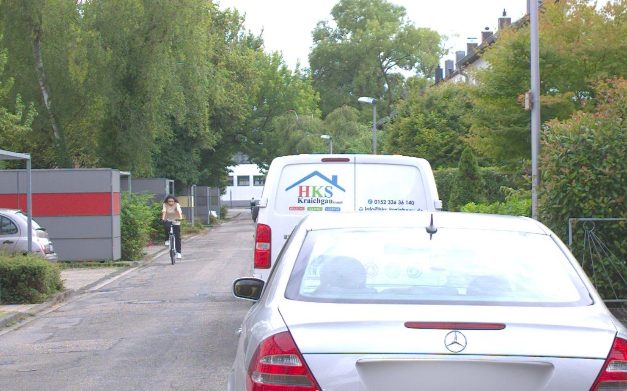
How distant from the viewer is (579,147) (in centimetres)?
1516

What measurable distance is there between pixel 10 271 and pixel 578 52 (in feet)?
27.7

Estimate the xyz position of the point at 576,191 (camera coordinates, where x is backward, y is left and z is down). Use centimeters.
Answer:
(-1503, -272, -4)

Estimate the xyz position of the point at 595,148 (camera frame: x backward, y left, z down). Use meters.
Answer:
(-15.14, -2.95, -0.49)

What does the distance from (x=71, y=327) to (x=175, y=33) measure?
104 feet

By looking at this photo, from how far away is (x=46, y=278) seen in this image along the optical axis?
73.5 ft

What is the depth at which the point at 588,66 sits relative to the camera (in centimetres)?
1916

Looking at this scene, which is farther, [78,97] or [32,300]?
[78,97]

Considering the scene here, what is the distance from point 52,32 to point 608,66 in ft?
113

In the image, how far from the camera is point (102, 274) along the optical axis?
3094 cm

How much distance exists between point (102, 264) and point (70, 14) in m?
15.7

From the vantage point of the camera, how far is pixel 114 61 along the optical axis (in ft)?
156

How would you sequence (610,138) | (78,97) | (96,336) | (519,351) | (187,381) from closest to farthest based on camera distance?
(519,351)
(187,381)
(610,138)
(96,336)
(78,97)

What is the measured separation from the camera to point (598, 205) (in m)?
15.0

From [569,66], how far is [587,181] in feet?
15.8

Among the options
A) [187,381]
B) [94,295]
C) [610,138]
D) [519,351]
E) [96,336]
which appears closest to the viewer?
[519,351]

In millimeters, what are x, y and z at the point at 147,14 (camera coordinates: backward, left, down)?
(-47533, 5432, -5895)

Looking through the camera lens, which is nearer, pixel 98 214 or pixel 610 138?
pixel 610 138

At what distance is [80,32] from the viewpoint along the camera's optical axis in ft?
162

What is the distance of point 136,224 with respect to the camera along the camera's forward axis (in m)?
38.0

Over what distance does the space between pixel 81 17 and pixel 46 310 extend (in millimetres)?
29342

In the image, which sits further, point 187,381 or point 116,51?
point 116,51

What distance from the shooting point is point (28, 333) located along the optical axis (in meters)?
17.4
